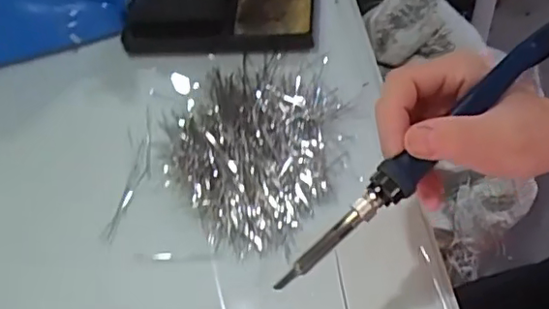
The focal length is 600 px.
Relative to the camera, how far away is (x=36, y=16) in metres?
0.50

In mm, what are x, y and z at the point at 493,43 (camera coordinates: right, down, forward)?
(581, -296, 1545)

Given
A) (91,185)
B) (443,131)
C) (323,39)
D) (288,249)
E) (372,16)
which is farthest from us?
(372,16)

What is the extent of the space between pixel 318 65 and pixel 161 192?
16.0cm

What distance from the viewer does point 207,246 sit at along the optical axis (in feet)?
1.33

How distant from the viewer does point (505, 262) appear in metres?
0.84

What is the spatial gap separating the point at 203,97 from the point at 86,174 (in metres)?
0.10

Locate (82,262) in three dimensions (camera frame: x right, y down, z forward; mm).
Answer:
(-126, 71, 406)

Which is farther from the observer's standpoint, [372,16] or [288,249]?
[372,16]

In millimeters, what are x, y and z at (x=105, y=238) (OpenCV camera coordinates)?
(-115, 57, 418)

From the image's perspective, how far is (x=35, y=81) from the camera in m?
0.51

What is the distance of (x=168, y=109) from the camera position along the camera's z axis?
1.556 feet

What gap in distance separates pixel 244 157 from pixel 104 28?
194mm

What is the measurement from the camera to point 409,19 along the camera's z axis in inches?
39.70

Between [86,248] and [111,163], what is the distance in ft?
0.24

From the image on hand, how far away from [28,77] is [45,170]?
10.4cm

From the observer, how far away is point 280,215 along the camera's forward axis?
1.345 feet

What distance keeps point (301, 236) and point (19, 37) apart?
29.5cm

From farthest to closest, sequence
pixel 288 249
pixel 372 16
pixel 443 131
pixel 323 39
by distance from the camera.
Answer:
pixel 372 16
pixel 323 39
pixel 288 249
pixel 443 131

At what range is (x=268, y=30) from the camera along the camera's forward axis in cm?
49.9

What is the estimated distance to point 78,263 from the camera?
406 mm

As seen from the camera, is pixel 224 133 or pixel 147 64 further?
pixel 147 64

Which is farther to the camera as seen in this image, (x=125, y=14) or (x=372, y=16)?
(x=372, y=16)
